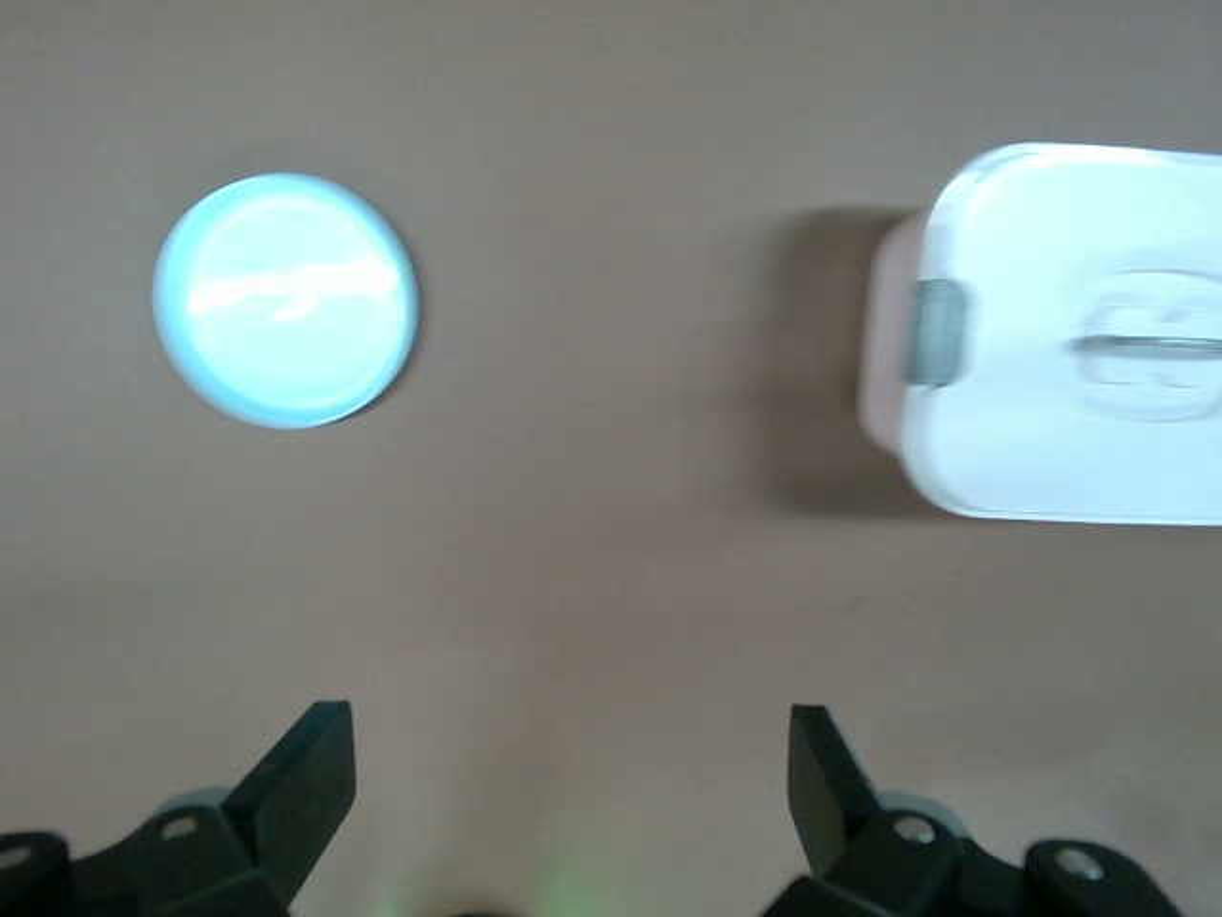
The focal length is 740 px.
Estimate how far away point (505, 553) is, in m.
0.623
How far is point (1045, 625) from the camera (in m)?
0.682
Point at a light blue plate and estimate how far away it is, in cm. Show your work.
Position in the image: (287, 306)
Opposite edges: (155, 300), (417, 300)
Apparent span = 417 - 155 = 262 px
Physical span ≈ 19.2 cm
Depth = focal length × physical span / apparent span = 740 × 19.2 / 262 = 54.2 cm
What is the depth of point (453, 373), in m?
0.591
